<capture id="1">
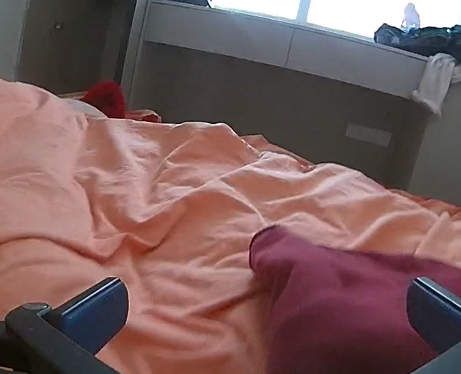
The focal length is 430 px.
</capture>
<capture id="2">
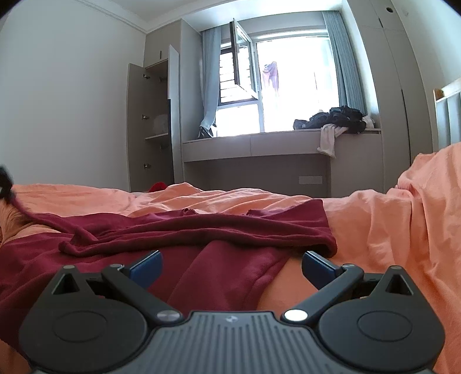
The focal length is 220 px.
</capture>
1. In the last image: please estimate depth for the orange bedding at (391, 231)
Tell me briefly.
The camera is 241 mm from the orange bedding at (391, 231).
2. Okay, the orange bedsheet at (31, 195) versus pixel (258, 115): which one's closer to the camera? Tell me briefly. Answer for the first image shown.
The orange bedsheet at (31, 195) is nearer.
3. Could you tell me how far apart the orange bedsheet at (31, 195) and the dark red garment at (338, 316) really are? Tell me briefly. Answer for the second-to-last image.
I get 363 mm.
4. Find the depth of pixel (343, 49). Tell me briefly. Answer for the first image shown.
1742 mm or so.
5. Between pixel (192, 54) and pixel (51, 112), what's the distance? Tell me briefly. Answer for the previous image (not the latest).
Best guess: 1616 mm.
